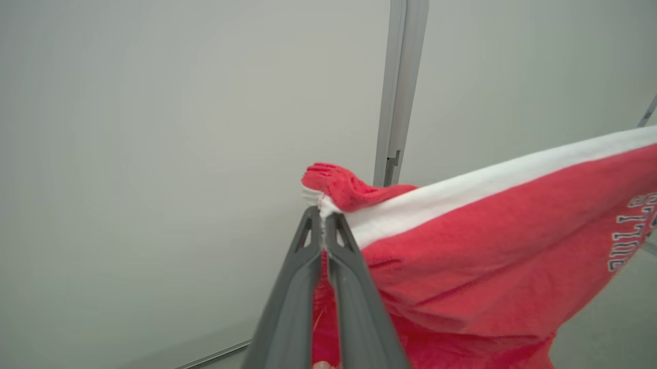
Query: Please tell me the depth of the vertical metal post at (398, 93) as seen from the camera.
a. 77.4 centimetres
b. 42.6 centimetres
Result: b
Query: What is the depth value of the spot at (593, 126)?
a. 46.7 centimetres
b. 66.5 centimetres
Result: b
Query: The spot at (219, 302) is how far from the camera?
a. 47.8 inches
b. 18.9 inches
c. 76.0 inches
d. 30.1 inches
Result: b
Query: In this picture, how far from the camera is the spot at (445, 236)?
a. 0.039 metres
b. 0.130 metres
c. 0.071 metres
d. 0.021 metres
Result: b
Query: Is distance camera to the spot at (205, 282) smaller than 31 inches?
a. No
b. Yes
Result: b
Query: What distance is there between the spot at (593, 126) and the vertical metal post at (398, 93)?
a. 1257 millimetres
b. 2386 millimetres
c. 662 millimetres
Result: c
